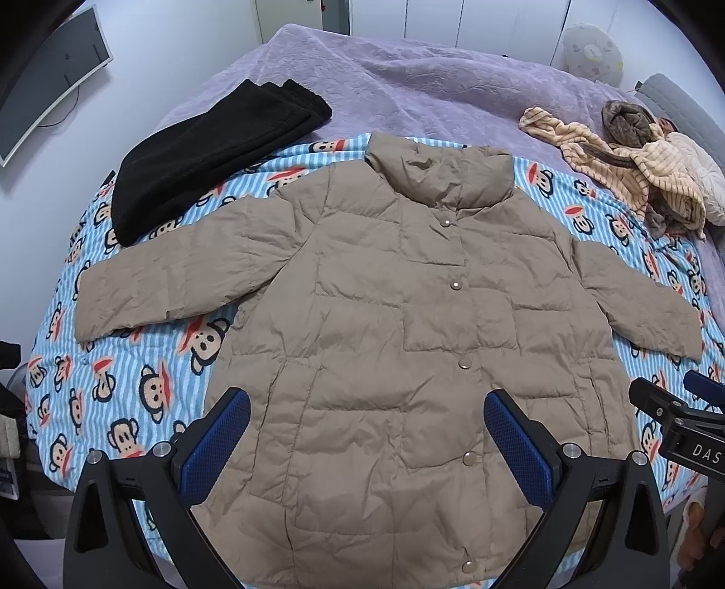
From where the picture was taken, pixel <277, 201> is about 347 millimetres away.
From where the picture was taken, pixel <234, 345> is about 289 millimetres away.
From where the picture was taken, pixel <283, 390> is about 264 millimetres away.
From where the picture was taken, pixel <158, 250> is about 340 millimetres away.
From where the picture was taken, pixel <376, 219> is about 368 millimetres away.
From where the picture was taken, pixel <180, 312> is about 295 millimetres away.
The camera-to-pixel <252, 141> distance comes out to 411 millimetres.
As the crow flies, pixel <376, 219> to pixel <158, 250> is 342 millimetres.
